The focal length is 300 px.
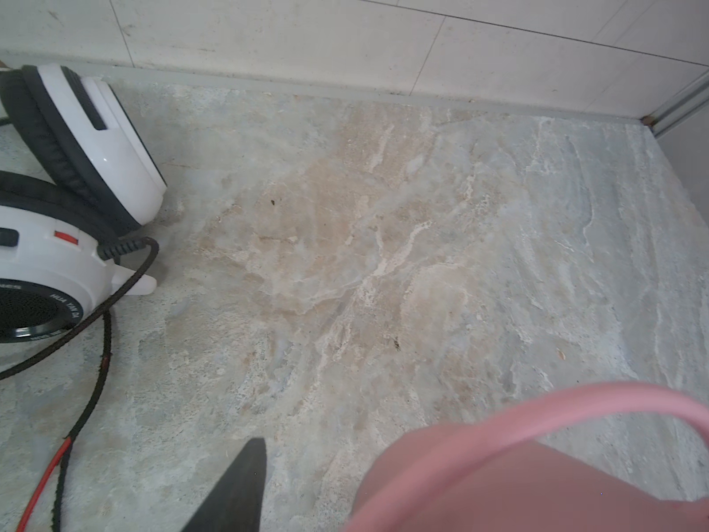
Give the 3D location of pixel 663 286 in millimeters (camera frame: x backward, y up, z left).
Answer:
(-396, -24, -377)

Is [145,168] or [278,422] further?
[278,422]

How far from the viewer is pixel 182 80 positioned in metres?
0.306

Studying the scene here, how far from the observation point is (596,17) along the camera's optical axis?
39.4 cm

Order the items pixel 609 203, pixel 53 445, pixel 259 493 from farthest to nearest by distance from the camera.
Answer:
pixel 609 203, pixel 53 445, pixel 259 493

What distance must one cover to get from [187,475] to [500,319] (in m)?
0.295

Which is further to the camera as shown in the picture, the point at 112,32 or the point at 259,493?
the point at 112,32

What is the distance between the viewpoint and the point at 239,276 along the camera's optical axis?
24.5 centimetres

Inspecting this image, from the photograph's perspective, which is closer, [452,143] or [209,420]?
[209,420]

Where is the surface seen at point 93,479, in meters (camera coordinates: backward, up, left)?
(-0.169, -0.126, 0.166)

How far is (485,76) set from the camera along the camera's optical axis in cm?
43.1

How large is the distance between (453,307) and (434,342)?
0.041m

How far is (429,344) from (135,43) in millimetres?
405

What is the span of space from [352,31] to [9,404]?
0.426 m

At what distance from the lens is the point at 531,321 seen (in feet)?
1.037

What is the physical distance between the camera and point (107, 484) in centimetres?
17.0

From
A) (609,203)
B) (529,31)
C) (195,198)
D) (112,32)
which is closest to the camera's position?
(195,198)

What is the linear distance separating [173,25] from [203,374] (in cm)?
31.8

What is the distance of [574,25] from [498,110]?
105 millimetres

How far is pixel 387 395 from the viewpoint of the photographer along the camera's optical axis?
0.244 metres

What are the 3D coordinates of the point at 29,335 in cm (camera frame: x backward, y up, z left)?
(-16.0, -3.8, 19.4)

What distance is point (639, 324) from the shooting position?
14.14 inches

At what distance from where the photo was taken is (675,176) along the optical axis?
497 millimetres
